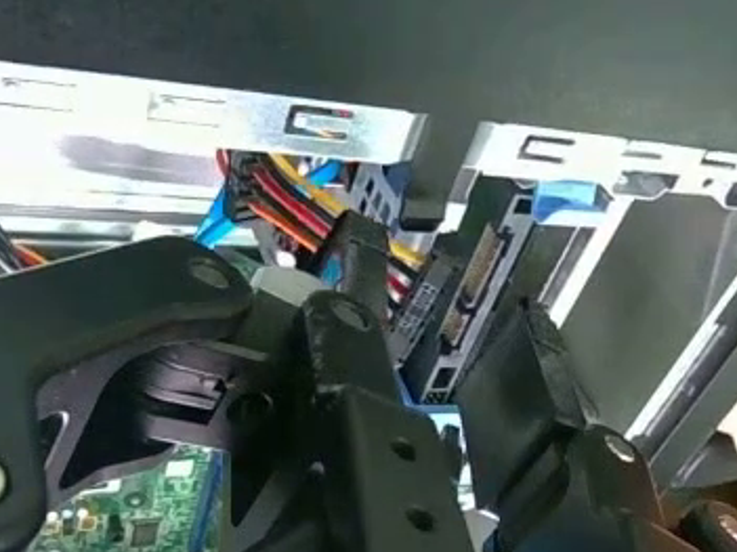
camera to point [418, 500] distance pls 3.4 inches
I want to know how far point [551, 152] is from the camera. 6.4 inches
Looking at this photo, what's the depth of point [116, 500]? 16.7 inches
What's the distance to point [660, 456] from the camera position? 9.8 inches
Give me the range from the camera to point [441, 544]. 3.2 inches
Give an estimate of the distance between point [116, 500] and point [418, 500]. 14.8 inches
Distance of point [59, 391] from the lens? 3.5 inches
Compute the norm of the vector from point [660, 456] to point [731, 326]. 1.9 inches
